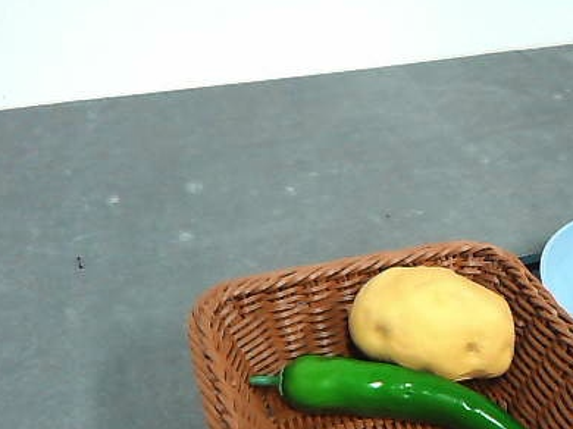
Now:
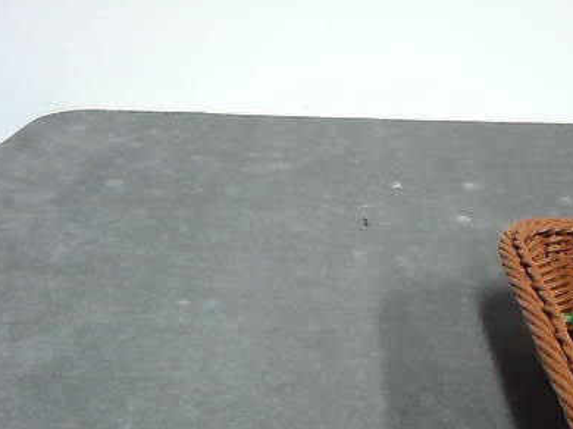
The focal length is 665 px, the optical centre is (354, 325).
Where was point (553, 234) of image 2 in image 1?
[245, 296]
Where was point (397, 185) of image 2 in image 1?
[114, 200]
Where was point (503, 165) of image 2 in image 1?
[227, 150]
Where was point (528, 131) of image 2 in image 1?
[254, 95]
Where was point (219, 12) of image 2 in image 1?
out of view
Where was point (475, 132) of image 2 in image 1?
[198, 105]
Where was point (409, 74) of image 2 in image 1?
[111, 48]
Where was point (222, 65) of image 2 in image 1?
out of view
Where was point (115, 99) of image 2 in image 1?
out of view
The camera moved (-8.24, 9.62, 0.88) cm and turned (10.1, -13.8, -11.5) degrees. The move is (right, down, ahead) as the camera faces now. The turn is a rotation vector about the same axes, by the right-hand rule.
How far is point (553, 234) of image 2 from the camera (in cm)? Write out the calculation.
Match in image 1: (245, 296)
Lens distortion: small
Corrected for the turn = (245, 296) rotated by (-10.1, 13.8, 11.5) degrees = (402, 408)
Disparity in y = 408 - 234 = 174 px
Pixels from centre = 408 - 325 = 83 px
Depth = (focal length × move down - pixels from centre × move ahead) / disparity = (665 × 9.62 - 83 × 0.88) / 174 = (6397.3 - 73.04) / 174 = 6324.26 / 174 = 36.3 cm
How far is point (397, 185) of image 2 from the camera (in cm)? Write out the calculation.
Match in image 1: (114, 200)
Lens distortion: small
Corrected for the turn = (114, 200) rotated by (-10.1, 13.8, 11.5) degrees = (302, 295)
Disparity in y = 295 - 185 = 110 px
Pixels from centre = 295 - 325 = -30 px
Depth = (focal length × move down - pixels from centre × move ahead) / disparity = (665 × 9.62 - (-30) × 0.88) / 110 = (6397.3 - (-26.4)) / 110 = 6423.7 / 110 = 58.4 cm
